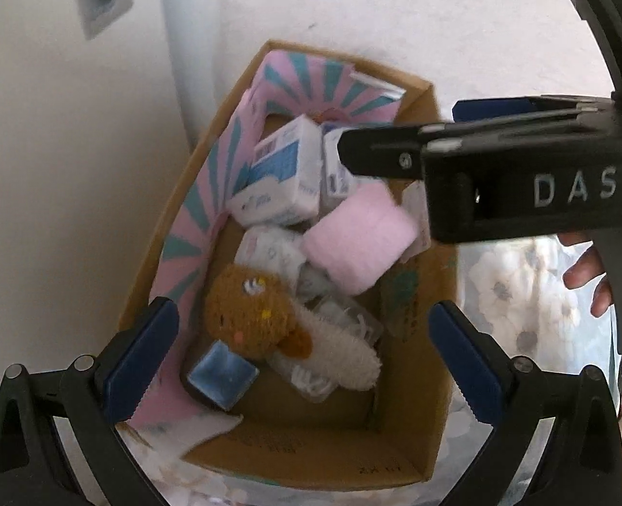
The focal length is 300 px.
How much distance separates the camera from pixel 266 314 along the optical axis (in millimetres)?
193

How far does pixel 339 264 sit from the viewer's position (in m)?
0.209

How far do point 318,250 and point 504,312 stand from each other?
9.29 inches

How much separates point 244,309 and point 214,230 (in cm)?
7.3

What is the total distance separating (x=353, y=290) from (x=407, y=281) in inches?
1.83

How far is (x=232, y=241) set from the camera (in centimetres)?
25.3

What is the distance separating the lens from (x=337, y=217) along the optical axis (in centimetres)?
20.8

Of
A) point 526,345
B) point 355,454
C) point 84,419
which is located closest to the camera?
point 84,419

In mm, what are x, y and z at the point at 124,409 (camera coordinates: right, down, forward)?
(-52, 46, 63)

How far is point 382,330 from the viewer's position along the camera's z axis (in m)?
0.243

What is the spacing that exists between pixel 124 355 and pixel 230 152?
0.181 m

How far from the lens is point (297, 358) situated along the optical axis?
0.683 feet

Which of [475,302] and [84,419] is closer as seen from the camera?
[84,419]

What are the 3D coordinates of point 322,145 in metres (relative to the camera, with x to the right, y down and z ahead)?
(0.011, -0.096, 0.253)

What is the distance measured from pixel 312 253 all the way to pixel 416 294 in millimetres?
82

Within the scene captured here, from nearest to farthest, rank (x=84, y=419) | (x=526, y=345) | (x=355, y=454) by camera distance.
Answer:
(x=84, y=419) → (x=355, y=454) → (x=526, y=345)

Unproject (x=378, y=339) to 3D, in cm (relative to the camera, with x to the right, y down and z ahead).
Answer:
(5.8, 7.5, 24.3)

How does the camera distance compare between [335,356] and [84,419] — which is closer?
[84,419]

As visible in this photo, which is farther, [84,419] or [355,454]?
[355,454]

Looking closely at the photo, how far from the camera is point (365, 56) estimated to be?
248 mm

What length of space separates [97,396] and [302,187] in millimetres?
199

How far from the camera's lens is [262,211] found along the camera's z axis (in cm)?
23.7

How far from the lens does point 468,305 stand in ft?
0.912
